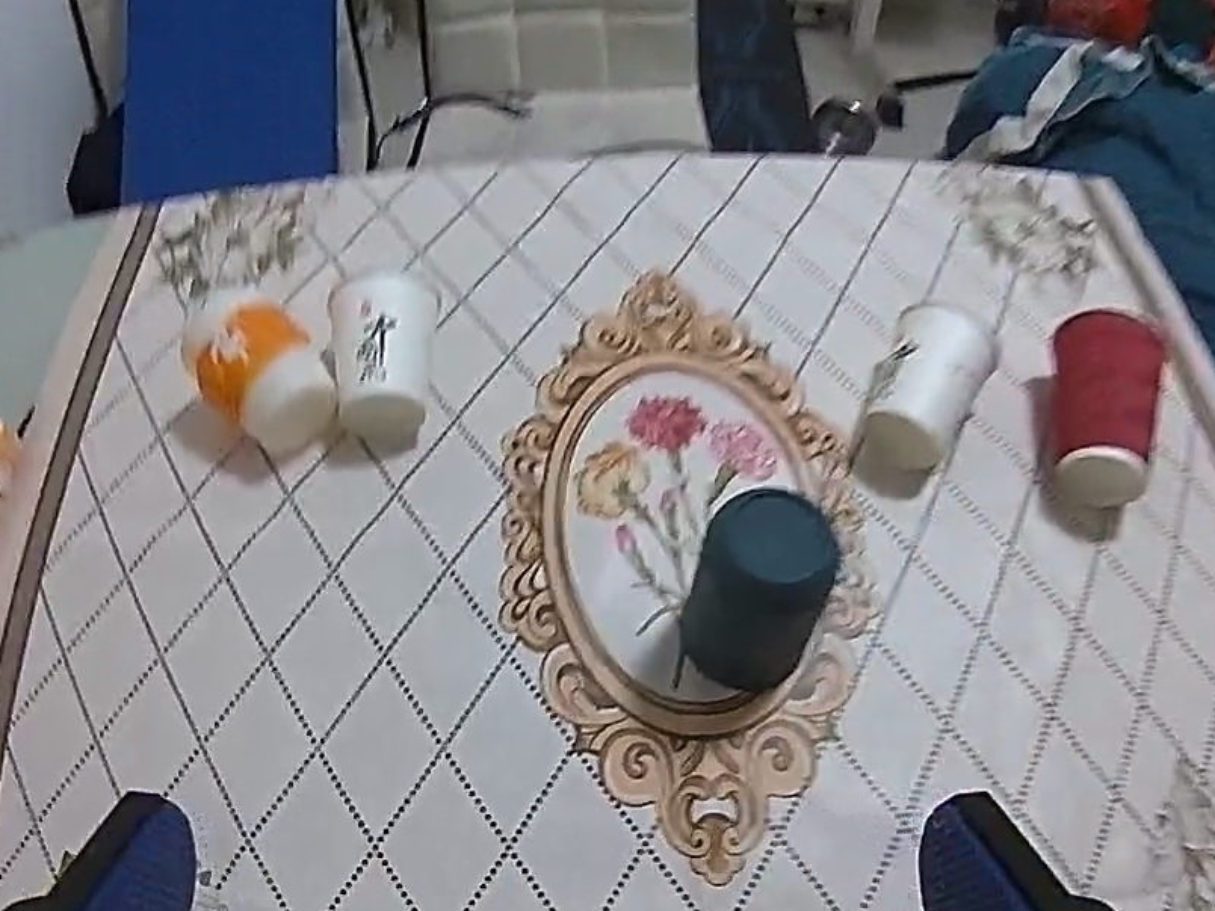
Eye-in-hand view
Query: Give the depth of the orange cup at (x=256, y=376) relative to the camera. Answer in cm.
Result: Around 52.0 centimetres.
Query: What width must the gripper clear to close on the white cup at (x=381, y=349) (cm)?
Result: It measures about 5.7 centimetres.
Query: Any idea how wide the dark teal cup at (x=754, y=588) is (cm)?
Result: Close to 6.2 centimetres.
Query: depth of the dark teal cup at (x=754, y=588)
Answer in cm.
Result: Close to 40.1 centimetres.
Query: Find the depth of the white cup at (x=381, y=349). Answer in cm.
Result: Estimated at 53.0 centimetres.
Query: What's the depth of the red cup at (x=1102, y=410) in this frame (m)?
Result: The camera is 0.495 metres from the red cup at (x=1102, y=410).
